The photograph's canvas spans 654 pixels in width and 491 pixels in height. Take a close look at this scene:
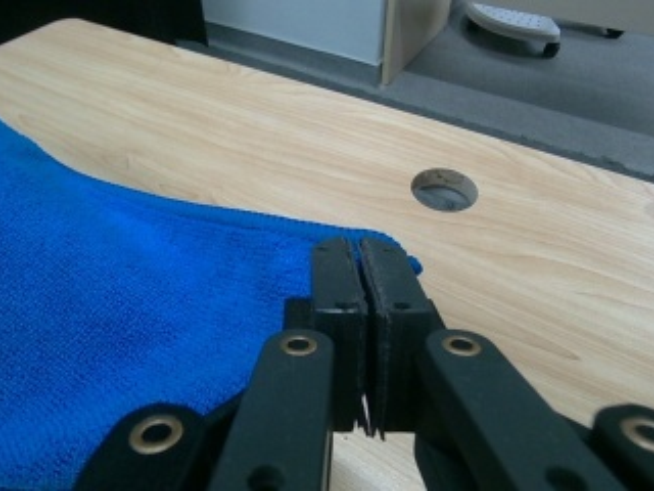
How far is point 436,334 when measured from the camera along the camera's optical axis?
0.07 m

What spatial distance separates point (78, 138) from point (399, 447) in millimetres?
368

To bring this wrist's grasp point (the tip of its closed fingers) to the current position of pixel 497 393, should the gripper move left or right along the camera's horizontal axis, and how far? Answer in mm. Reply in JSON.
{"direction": "right", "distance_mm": 17}

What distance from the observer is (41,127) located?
402mm

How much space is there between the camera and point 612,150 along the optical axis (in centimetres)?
130.8

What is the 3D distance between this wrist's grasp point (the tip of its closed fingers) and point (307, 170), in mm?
254

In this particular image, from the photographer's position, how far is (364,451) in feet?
0.71

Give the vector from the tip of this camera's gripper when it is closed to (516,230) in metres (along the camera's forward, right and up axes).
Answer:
(0.200, 0.126, 0.017)

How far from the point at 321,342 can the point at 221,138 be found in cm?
34.7

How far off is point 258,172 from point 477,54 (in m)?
1.63

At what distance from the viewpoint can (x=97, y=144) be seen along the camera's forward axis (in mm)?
386

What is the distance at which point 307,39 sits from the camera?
161.9cm

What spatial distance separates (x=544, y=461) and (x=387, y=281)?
1.76 inches

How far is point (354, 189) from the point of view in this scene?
34.2 cm

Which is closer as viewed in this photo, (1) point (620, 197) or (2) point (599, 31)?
(1) point (620, 197)

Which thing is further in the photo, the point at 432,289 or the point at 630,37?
the point at 630,37

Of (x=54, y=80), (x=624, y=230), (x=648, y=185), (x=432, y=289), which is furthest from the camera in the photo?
(x=54, y=80)

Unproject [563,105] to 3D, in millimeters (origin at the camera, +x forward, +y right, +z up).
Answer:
(1463, 770, 457)

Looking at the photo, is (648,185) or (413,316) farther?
(648,185)

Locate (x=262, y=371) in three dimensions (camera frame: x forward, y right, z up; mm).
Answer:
(64, -9, -18)

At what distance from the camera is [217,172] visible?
357mm

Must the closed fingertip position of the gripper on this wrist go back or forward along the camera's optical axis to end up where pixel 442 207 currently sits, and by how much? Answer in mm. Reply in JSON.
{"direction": "forward", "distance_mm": 218}

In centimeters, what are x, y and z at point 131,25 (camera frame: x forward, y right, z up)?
(150.6, -67.4, 76.0)

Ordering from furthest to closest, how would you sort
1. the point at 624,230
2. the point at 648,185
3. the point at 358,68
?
the point at 358,68, the point at 648,185, the point at 624,230

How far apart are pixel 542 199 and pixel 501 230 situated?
0.162ft

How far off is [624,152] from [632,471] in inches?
60.18

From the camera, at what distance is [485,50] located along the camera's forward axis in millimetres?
1723
